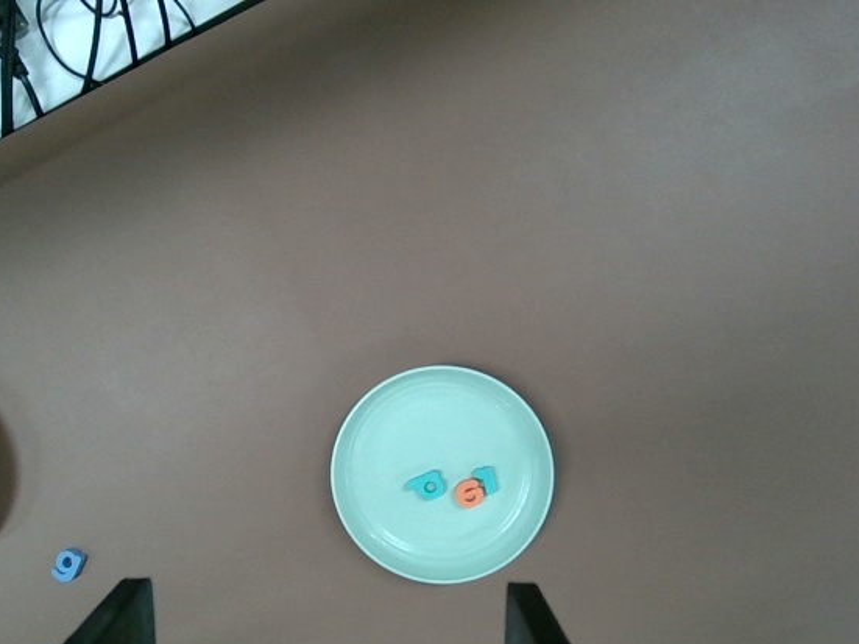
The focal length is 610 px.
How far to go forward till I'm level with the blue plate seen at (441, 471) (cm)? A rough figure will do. Ignoring sideways offset, the blue plate seen at (441, 471) is ahead of the fingertips along the gripper's axis by 39 centimeters.
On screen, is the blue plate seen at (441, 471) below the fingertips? No.
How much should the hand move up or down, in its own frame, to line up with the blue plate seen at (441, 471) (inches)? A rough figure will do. In the gripper's frame, the vertical correction needed to align with the blue plate seen at (441, 471) is 3 inches down.
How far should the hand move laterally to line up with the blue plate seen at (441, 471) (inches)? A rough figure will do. Seen from the wrist camera, the blue plate seen at (441, 471) is offset from the fingertips by 3 inches to the right.
